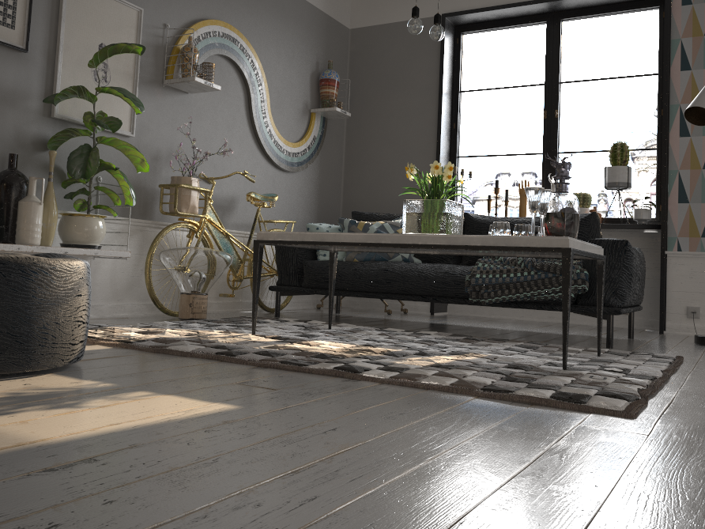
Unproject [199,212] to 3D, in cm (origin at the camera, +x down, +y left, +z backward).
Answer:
(-36, 106, -480)

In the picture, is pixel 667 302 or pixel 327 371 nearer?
pixel 327 371

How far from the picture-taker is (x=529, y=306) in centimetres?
392

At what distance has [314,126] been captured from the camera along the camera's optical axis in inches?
235

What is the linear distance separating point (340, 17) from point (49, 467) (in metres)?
5.82

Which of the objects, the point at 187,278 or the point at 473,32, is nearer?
the point at 187,278

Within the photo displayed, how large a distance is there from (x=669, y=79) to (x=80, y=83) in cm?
409

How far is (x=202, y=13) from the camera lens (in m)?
4.73

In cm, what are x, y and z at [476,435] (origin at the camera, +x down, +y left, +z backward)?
(37, -27, -155)

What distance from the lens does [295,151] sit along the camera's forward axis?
5.73m

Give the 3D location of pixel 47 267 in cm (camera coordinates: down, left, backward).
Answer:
(1, 87, -200)

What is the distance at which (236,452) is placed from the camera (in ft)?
4.29

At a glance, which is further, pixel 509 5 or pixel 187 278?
pixel 509 5

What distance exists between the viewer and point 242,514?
3.26ft

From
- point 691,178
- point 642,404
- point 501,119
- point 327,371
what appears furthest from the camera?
point 501,119

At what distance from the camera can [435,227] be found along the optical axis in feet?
10.3

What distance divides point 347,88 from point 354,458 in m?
5.56

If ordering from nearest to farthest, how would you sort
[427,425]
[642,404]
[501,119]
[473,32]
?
[427,425] < [642,404] < [473,32] < [501,119]

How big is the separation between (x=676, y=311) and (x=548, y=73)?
216 cm

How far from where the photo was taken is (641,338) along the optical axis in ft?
15.0

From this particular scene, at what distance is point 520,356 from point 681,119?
306cm

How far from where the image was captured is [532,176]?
36.7 meters

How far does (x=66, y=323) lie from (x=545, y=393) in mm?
1405
